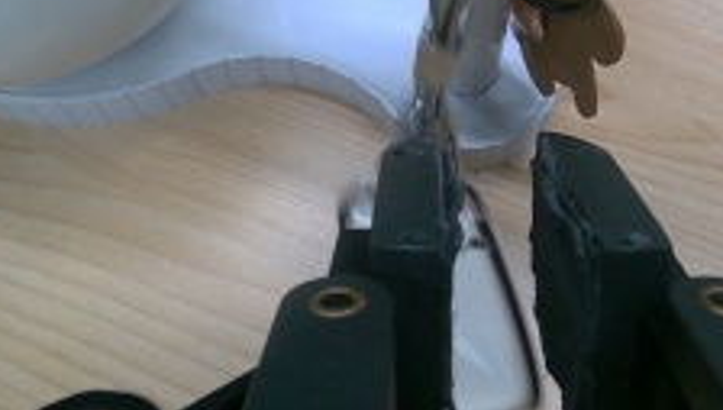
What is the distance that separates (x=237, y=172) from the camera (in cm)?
22.1

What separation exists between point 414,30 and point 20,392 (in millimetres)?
152

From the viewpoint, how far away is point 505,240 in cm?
20.5

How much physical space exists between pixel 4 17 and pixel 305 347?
0.13m

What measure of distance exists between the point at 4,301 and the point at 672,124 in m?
0.21

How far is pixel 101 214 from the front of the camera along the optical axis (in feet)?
0.72

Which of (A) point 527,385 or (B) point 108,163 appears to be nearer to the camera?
(A) point 527,385

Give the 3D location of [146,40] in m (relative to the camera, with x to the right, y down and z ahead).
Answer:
(-0.066, -0.051, 0.222)

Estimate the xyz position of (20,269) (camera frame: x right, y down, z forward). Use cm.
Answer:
(-9.8, 1.8, 21.6)

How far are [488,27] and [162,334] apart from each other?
12.3 centimetres

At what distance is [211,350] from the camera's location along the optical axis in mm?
203

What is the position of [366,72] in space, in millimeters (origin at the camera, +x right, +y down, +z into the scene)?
(2, -41, 214)

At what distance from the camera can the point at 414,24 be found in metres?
0.22

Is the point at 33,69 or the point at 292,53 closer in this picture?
the point at 33,69

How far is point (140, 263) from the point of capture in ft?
0.70

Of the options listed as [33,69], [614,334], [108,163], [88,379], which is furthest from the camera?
[108,163]

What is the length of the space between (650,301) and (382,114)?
145 mm

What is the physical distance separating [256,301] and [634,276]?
0.476 feet

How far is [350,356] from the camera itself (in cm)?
6.5

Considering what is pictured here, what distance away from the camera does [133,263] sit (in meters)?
0.21

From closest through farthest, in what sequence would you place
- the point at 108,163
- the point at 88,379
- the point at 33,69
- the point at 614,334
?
the point at 614,334 → the point at 33,69 → the point at 88,379 → the point at 108,163

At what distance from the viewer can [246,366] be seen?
0.658ft

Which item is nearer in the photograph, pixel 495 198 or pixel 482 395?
pixel 482 395
